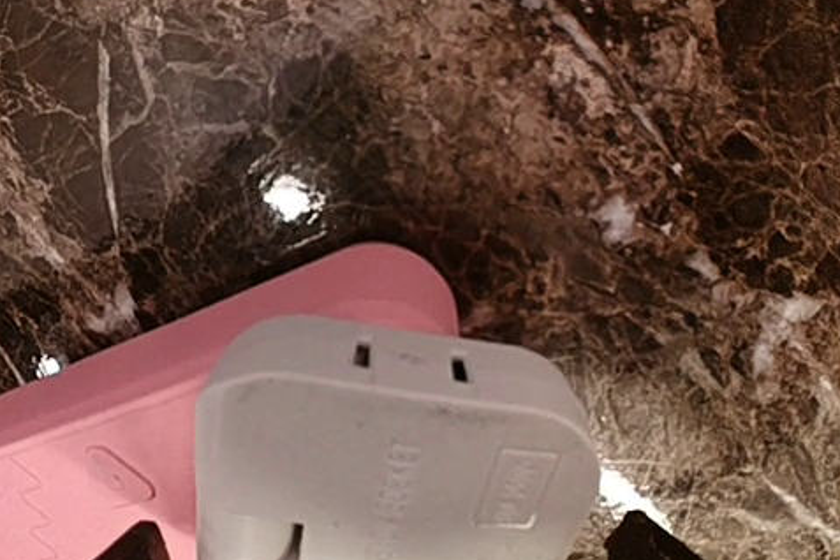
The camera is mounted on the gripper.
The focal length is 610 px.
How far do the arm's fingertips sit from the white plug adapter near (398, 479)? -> 3.1 centimetres
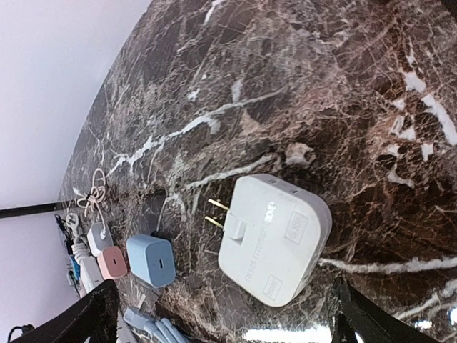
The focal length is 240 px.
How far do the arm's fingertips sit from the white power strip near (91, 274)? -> 39.7 centimetres
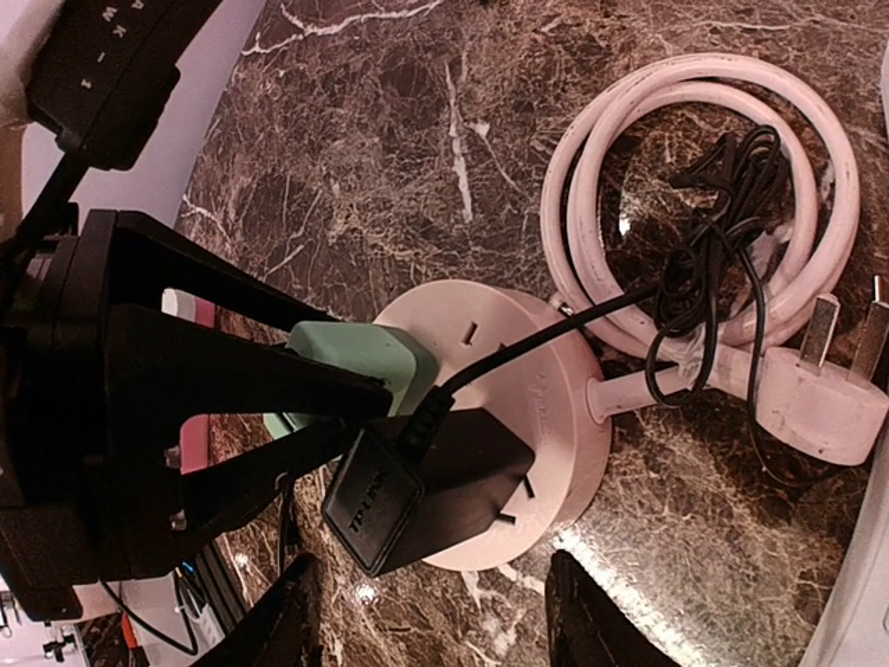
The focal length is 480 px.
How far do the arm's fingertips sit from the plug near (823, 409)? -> 9.5 centimetres
